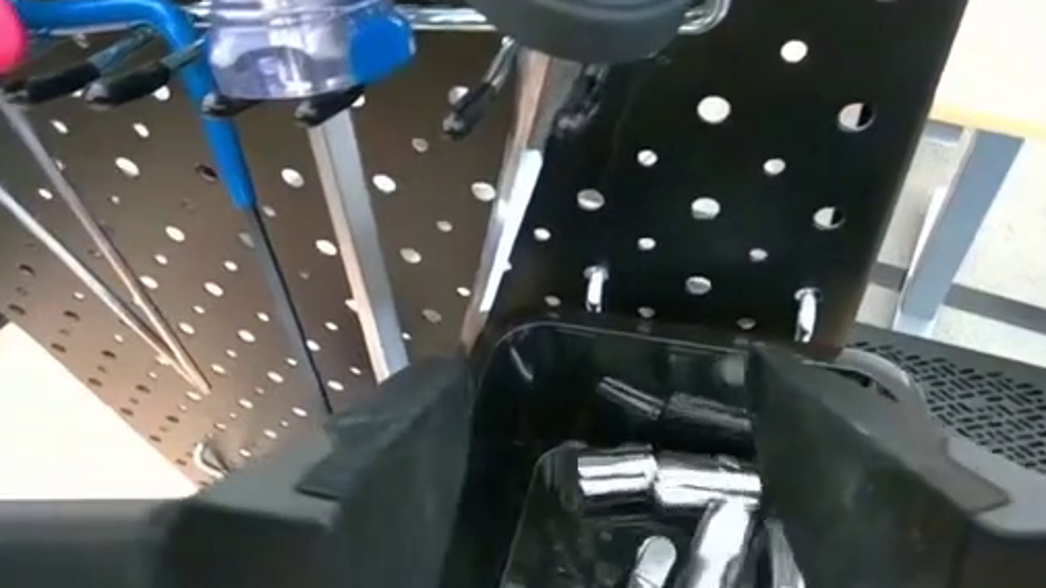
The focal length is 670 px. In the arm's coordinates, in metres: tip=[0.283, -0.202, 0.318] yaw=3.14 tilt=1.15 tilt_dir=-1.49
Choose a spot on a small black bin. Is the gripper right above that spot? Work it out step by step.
Small black bin: at (680, 423)
Spot straight below the gripper: (650, 550)
Offset right in the image: about 0.011 m
Offset up in the image: about 0.028 m
Image right, in the arm's axes = (cos(yaw), sin(yaw)) = (cos(3.14), sin(3.14)) = (-1.000, 0.002)
Image up, in the arm's axes = (-sin(yaw), cos(yaw)) = (-0.002, -1.000)
Move = offset right * image right + offset up * image up = 0.011 * (-1.000, 0.002) + 0.028 * (-0.002, -1.000) = (-0.011, -0.028) m
Goal = tip + move = (0.283, -0.202) + (-0.011, -0.028) = (0.272, -0.230) m
Length of the move = sqrt((-0.011)^2 + (-0.028)^2) = 0.030 m
Lined up (within 0.02 m)? 0.030 >= 0.02, so no
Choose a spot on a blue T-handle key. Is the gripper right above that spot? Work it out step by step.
Blue T-handle key: at (90, 17)
Spot straight below the gripper: (650, 550)
Offset right in the image: about -0.087 m
Offset up in the image: about 0.051 m
Image right, in the arm's axes = (cos(yaw), sin(yaw)) = (cos(3.14), sin(3.14)) = (-1.000, 0.002)
Image up, in the arm's axes = (-sin(yaw), cos(yaw)) = (-0.002, -1.000)
Move = offset right * image right + offset up * image up = -0.087 * (-1.000, 0.002) + 0.051 * (-0.002, -1.000) = (0.087, -0.051) m
Goal = tip + move = (0.283, -0.202) + (0.087, -0.051) = (0.370, -0.253) m
Length of the move = sqrt(0.087^2 + (-0.051)^2) = 0.101 m
Lined up (within 0.02 m)? 0.101 >= 0.02, so no
